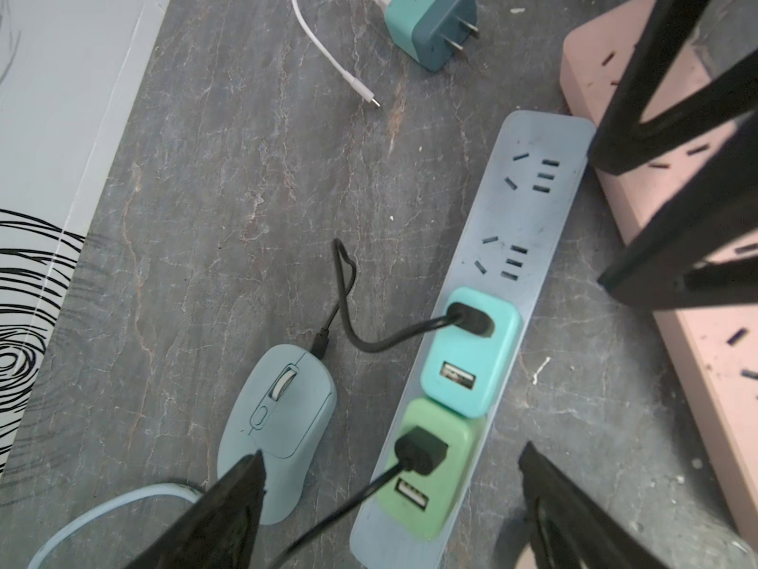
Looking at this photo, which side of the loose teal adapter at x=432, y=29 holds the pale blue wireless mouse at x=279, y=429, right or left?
left
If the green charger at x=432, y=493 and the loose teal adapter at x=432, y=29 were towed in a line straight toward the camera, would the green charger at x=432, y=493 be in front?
yes
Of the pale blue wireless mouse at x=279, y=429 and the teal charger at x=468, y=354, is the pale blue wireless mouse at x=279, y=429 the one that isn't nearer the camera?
yes
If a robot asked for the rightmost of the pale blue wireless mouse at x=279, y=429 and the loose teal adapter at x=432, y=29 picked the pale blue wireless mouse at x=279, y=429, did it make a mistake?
yes
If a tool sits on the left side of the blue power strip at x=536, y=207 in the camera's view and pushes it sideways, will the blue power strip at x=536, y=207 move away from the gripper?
yes
